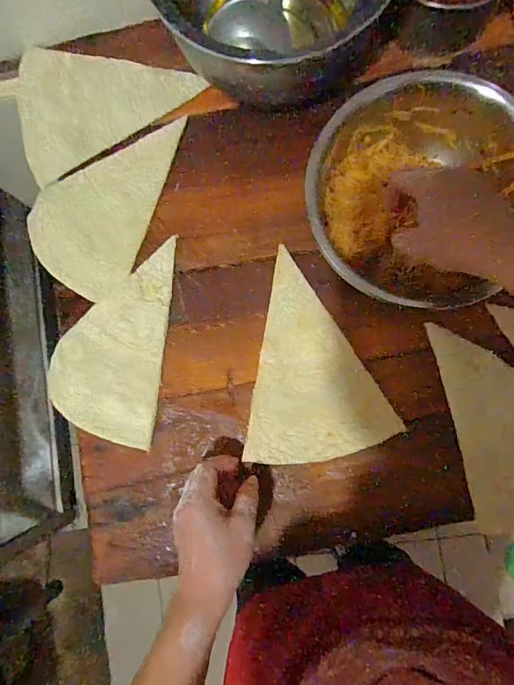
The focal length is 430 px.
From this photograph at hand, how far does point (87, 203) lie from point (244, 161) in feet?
0.671

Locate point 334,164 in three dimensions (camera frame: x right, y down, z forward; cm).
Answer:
(8.7, -19.9, 47.8)

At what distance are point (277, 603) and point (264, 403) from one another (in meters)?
0.214

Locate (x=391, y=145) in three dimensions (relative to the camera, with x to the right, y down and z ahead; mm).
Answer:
(157, -230, 499)

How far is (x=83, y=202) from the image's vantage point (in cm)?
53.9

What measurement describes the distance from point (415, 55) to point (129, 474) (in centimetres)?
61.9

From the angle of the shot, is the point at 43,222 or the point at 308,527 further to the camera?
the point at 43,222

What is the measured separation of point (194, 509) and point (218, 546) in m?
0.039

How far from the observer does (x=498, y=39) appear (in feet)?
1.668

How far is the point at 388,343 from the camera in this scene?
497 mm

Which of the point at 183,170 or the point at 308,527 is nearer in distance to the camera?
the point at 308,527

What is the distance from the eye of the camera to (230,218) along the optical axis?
0.539 meters

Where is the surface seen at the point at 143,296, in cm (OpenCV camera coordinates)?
(-13.8, -5.6, 52.3)

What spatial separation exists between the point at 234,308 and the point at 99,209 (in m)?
0.213

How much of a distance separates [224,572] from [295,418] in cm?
18.7

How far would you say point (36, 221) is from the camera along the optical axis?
21.56 inches

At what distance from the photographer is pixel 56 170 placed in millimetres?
555

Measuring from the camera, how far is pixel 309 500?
19.44 inches

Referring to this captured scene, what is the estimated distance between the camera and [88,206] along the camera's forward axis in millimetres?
538

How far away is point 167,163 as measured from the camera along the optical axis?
1.764 ft
